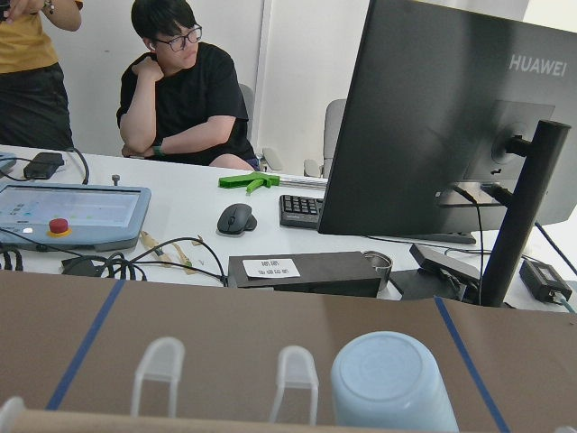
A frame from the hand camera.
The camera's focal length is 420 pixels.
1. The spot at pixel <152, 23> further away than the spot at pixel <370, 309>? Answer in JSON.
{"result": true}
2. Check: the spot at pixel <557, 114> nearer than 18 in to camera? Answer in JSON.
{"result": false}
3. I'm trying to tell which is farther from the camera, the spot at pixel <261, 188> or the spot at pixel <112, 287>. Answer in JSON.
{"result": "spot at pixel <261, 188>"}
4. Which is nearest the camera out of the spot at pixel <200, 157> and the spot at pixel <224, 211>? Answer in JSON.
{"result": "spot at pixel <224, 211>"}
5. Taking depth into account, what's the distance between the spot at pixel <224, 211> and the spot at pixel <152, 23>, in inches? Answer in JSON.
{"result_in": 32.9}
6. How far do you reckon the spot at pixel <261, 188> is from the spot at pixel <112, 287>, in inches? Answer in JSON.
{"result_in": 24.3}
